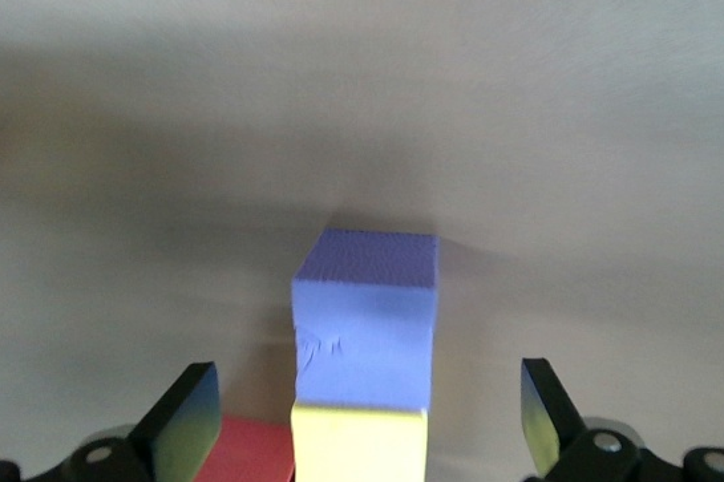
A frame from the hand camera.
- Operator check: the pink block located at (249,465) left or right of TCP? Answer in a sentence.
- Relative to my fingers, the pink block located at (249,465) is on my left.
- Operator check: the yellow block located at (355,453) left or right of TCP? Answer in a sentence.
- Relative to my fingers, the yellow block located at (355,453) is on my left.
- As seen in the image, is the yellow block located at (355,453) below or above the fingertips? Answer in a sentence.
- In the image, the yellow block located at (355,453) is below the fingertips.
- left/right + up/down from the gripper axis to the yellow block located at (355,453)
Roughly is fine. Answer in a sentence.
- In the gripper frame, pointing the fingers straight at the yellow block located at (355,453) calls for a shift of 1 centimetre to the left and 7 centimetres down.
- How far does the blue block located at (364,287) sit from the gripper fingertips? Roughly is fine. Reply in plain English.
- Straight-line range from the fingertips to the blue block located at (364,287): 5 centimetres.
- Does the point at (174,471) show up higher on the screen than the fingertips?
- No.
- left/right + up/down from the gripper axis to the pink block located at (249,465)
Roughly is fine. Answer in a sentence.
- In the gripper's frame, pointing the fingers straight at the pink block located at (249,465) calls for a shift of 7 centimetres left and 11 centimetres down.
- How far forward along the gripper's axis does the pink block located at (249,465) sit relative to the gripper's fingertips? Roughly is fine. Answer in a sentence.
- Measured along the approach axis, the fingertips are short of the pink block located at (249,465) by 10 centimetres.
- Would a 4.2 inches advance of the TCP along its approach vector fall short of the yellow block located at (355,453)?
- no
